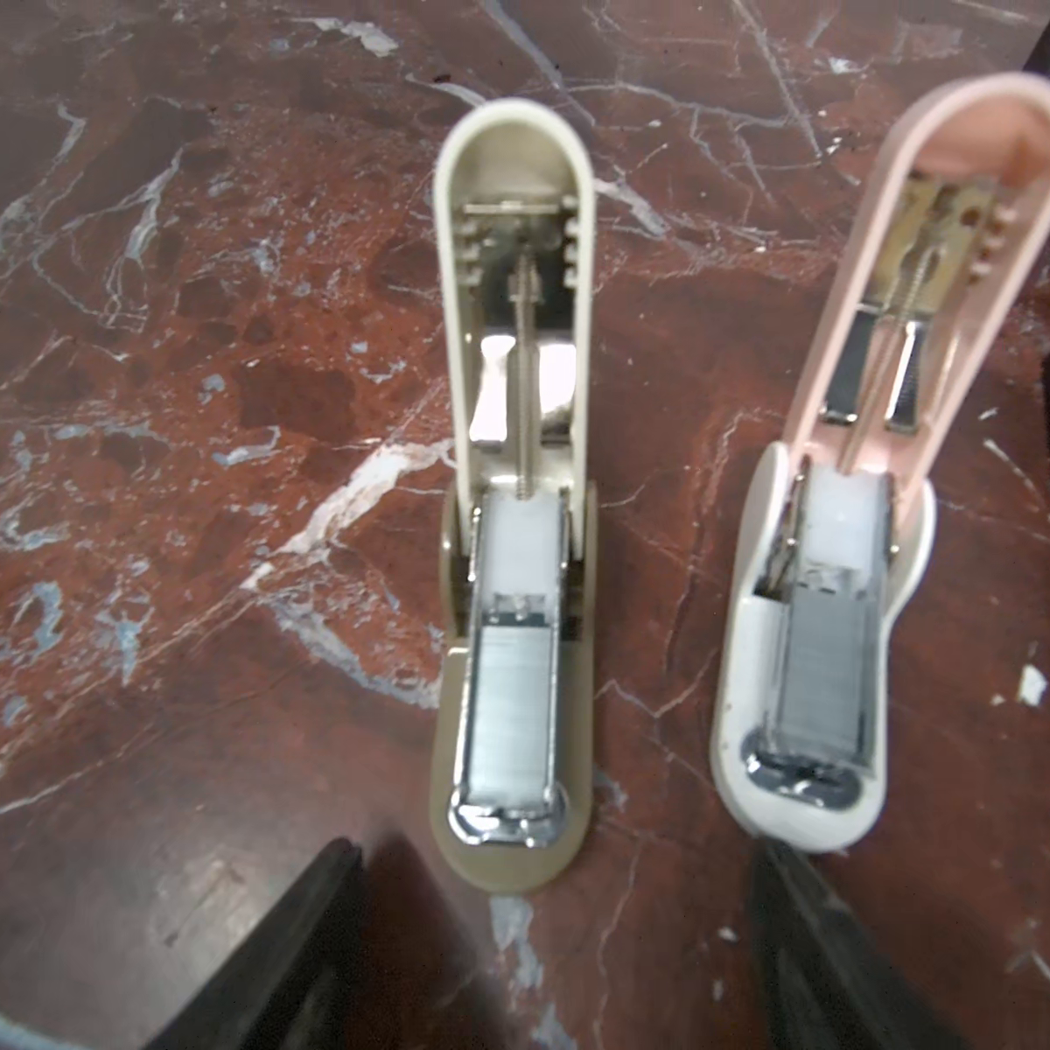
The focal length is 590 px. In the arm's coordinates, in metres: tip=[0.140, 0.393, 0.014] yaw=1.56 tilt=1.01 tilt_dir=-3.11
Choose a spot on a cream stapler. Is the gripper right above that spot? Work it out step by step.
Cream stapler: at (975, 172)
Going straight down, the gripper lands at: (543, 868)
Error right in the picture: about 0.066 m
Error up in the picture: about 0.077 m
Picture right, in the arm's axes = (cos(yaw), sin(yaw)) = (cos(1.56), sin(1.56)) = (0.011, 1.000)
Picture up, in the arm's axes = (-sin(yaw), cos(yaw)) = (-1.000, 0.011)
Move = error right * picture right + error up * picture up = 0.066 * (0.011, 1.000) + 0.077 * (-1.000, 0.011) = (-0.076, 0.067) m
New position = tip + move = (0.140, 0.393) + (-0.076, 0.067) = (0.064, 0.460) m
Distance to move = sqrt((-0.076)^2 + 0.067^2) = 0.101 m
Lined up (within 0.02 m)? 0.101 >= 0.02, so no
